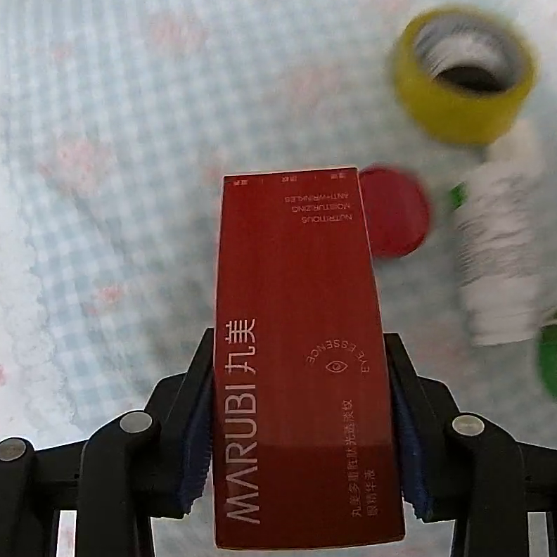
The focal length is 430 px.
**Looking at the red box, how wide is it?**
Approx. 3.7 centimeters

